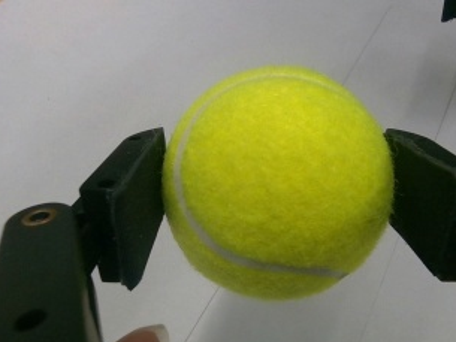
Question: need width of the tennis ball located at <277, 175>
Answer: Best guess: 0.066 m.

